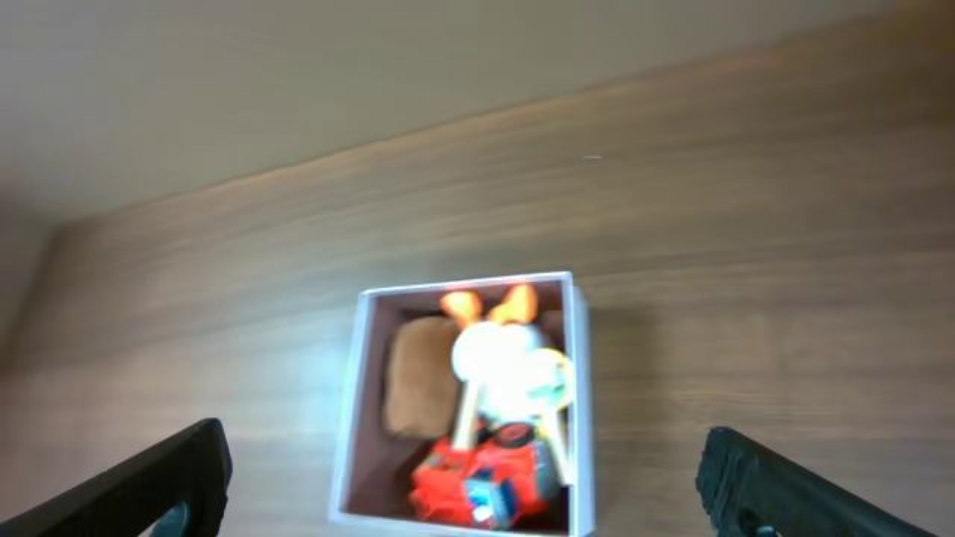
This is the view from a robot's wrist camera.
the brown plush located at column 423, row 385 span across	2.5 in
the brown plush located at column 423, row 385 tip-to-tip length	3.9 in
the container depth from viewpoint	16.9 in
